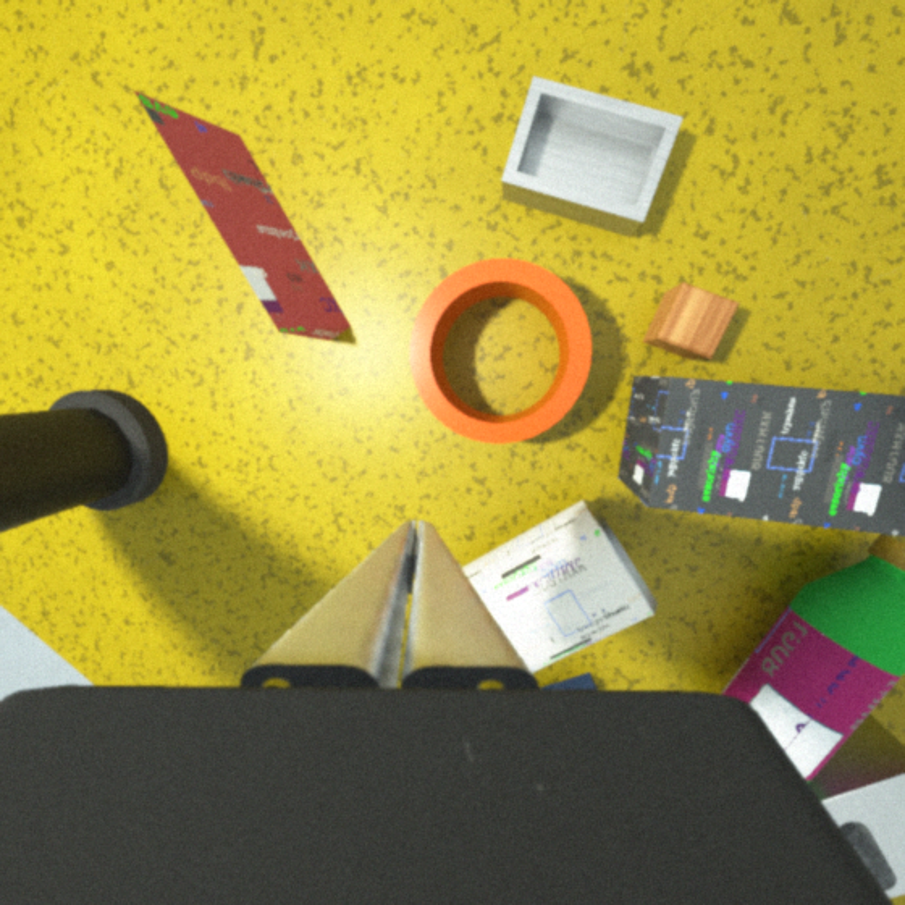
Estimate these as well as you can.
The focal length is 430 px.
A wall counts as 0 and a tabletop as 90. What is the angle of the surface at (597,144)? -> roughly 90 degrees
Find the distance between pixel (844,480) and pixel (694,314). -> roughly 109 millimeters
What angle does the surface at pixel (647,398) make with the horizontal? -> roughly 90 degrees
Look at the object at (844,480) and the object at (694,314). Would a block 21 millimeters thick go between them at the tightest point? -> nope
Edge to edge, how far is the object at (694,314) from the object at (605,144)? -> roughly 39 millimeters
